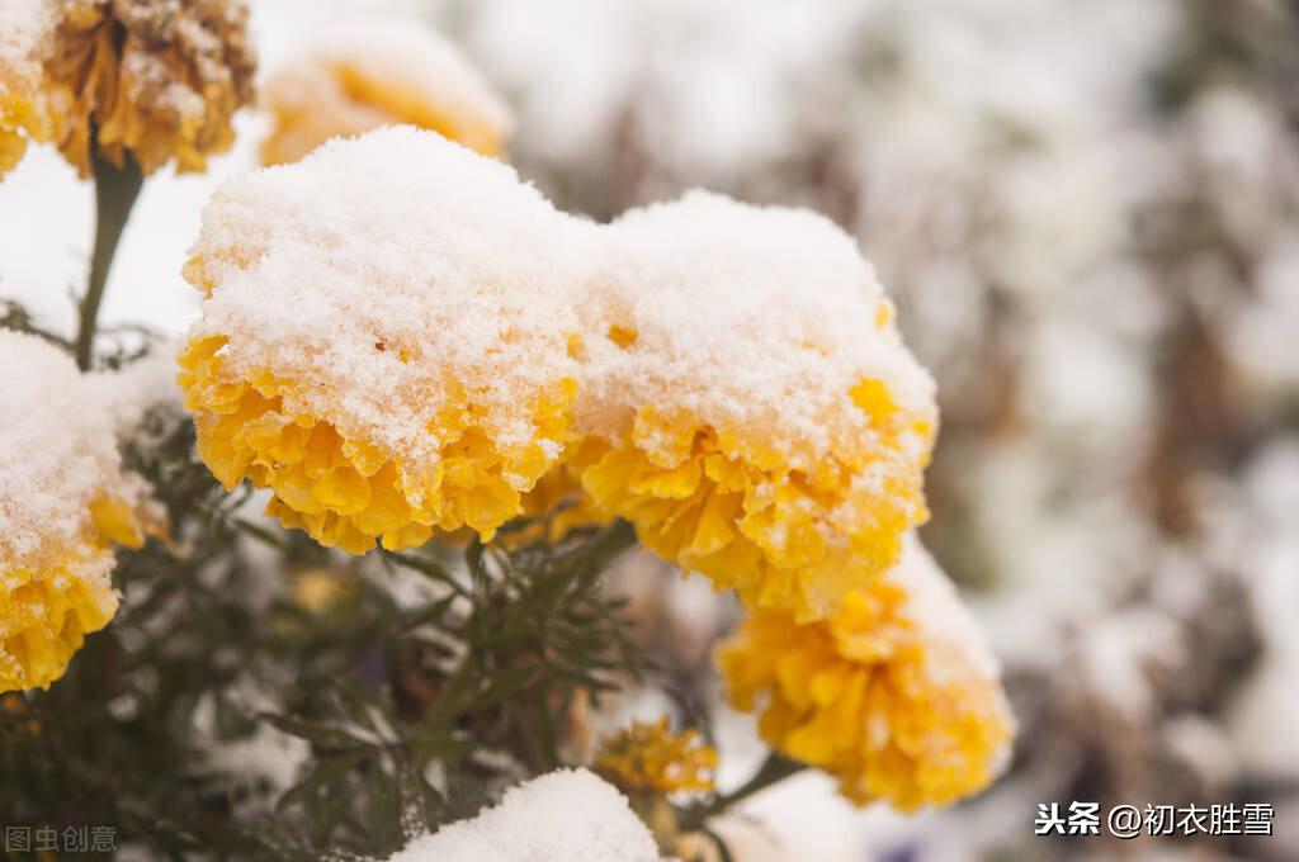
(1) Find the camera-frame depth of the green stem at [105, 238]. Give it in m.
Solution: 0.271
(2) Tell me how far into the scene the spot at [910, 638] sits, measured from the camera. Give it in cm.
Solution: 29.2
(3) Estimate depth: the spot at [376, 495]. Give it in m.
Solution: 0.214
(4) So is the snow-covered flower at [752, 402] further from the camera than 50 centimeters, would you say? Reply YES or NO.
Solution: NO
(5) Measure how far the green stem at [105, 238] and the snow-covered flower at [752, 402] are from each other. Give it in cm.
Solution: 12.0
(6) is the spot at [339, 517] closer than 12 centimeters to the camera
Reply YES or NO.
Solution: NO
